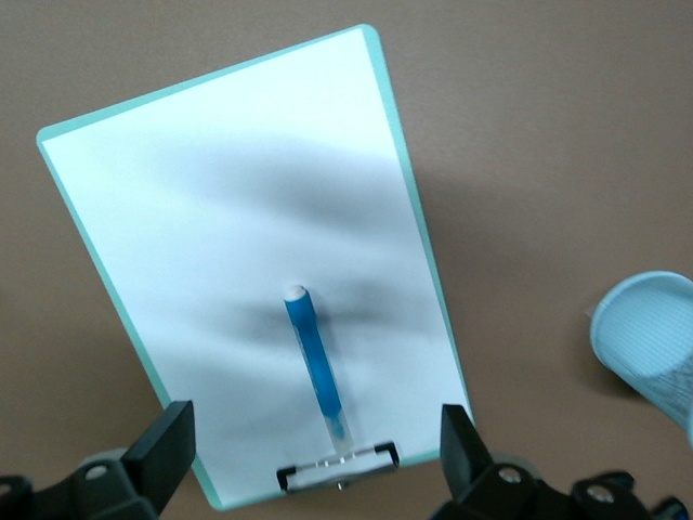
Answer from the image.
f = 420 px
Estimate the clipboard at [196, 228]'s real width, not how big it looks in the image. Tell me briefly.
=> Around 221 millimetres, I'd say.
depth of the blue marker at [315, 369]
Tell me briefly.
=> 294 millimetres.
